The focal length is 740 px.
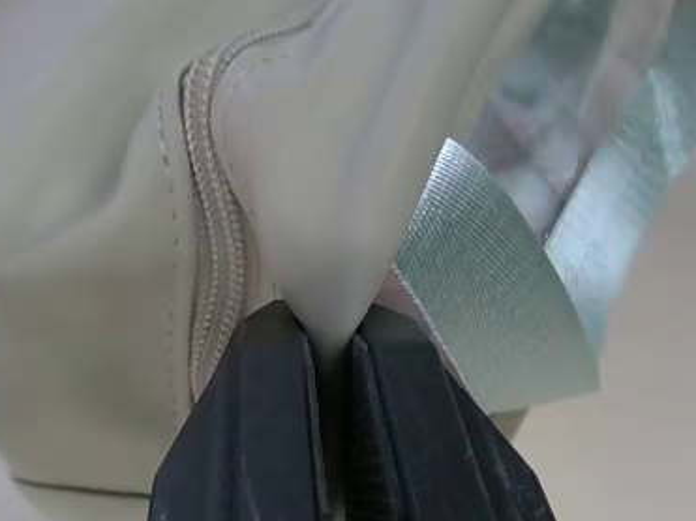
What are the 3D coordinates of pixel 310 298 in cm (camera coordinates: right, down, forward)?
(-0.4, 0.4, 8.2)

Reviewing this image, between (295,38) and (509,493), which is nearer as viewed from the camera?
(509,493)

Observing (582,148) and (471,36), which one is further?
(582,148)

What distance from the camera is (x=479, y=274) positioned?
0.120m

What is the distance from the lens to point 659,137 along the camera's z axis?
0.726 feet

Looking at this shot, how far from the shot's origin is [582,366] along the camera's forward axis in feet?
0.473

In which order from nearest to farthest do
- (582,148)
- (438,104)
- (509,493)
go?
(509,493) → (438,104) → (582,148)

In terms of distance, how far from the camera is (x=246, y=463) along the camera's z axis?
0.202 feet

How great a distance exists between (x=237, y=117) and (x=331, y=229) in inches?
0.92

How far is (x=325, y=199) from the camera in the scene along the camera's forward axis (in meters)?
0.083

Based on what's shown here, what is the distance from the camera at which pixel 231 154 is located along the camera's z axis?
0.093 meters

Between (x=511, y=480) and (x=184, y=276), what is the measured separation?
0.052m

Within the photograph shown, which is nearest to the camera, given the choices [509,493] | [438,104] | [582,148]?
[509,493]

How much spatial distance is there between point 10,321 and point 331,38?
6.0 centimetres

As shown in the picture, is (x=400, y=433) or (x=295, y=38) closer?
(x=400, y=433)

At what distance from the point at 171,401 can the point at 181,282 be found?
0.086ft

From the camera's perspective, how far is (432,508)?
62 millimetres

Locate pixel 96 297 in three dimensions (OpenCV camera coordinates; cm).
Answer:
(-3.5, 0.5, 9.9)

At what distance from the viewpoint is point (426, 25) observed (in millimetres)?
94

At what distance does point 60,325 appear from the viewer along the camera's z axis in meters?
0.102

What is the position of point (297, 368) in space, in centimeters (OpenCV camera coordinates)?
(-0.5, 1.1, 7.2)

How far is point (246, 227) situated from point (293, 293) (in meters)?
0.016
